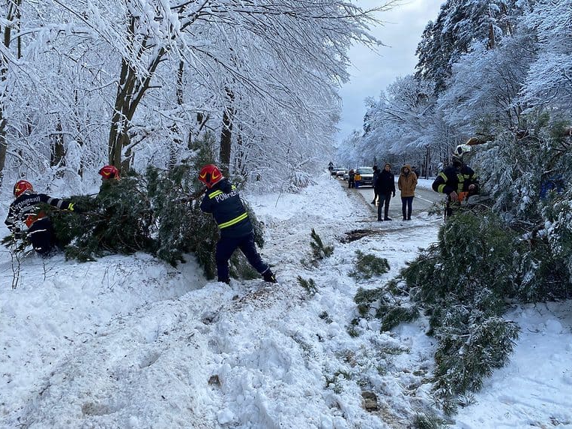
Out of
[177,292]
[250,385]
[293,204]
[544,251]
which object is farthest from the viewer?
[293,204]

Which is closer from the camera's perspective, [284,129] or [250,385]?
[250,385]

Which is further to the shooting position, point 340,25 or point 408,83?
point 408,83

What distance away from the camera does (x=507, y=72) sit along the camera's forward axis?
22.8 metres

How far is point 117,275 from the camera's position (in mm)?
4135

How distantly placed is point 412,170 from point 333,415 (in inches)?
351

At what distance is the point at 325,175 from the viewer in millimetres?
45407

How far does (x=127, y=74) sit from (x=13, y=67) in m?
3.23

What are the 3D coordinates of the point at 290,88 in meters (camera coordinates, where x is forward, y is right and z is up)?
(6.32, 0.09, 2.31)

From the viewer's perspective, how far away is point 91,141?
1056 cm

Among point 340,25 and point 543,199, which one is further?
point 340,25

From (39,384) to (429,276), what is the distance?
3.72m

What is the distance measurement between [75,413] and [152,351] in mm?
770

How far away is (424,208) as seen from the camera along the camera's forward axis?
1256cm

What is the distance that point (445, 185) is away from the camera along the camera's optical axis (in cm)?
609

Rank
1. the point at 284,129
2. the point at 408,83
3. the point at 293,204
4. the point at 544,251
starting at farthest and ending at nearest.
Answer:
the point at 408,83 → the point at 293,204 → the point at 284,129 → the point at 544,251

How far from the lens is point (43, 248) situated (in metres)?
4.98

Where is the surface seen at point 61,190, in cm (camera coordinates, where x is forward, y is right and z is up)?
(962, -624, 66)

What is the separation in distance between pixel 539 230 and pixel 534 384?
1.57 m

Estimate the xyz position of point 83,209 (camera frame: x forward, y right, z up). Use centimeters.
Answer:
(497, -290, 7)

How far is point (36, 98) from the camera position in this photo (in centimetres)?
630

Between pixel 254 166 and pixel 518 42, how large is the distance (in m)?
19.4

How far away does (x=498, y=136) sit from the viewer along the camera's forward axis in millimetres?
4311
